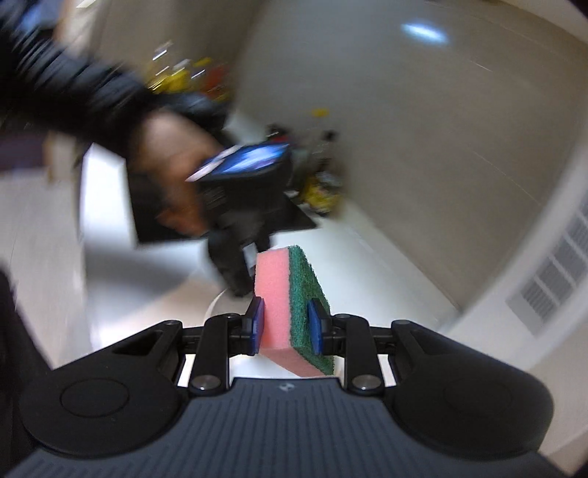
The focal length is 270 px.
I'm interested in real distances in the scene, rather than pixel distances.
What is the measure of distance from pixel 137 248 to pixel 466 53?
72.2cm

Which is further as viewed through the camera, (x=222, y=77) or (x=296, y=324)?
(x=222, y=77)

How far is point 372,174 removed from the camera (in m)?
0.620

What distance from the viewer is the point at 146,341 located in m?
0.076

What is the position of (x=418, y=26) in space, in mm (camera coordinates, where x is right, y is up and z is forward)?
(291, 493, 435)

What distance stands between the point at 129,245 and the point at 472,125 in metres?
0.655

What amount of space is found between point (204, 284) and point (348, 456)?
0.387 m

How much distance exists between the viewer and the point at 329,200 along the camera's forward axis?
657mm

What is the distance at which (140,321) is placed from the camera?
30.6cm

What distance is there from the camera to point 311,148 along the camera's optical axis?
657 mm

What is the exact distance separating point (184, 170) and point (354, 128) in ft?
1.752

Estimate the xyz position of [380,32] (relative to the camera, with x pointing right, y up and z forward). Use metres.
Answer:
(0.221, 0.525, 0.515)

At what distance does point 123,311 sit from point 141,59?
106.3cm

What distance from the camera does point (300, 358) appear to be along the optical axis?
14.2 centimetres

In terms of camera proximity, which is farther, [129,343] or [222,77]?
[222,77]

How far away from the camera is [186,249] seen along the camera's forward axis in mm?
438

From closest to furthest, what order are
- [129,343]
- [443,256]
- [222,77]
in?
[129,343], [443,256], [222,77]

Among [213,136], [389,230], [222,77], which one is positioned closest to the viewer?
[389,230]

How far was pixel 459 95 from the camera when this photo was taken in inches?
16.37

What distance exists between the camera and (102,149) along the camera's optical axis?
8.37 inches

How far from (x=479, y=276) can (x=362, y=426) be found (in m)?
0.535

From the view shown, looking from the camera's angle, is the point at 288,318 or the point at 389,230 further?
the point at 389,230

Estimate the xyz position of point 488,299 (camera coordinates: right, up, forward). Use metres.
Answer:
(0.286, -0.084, 0.319)
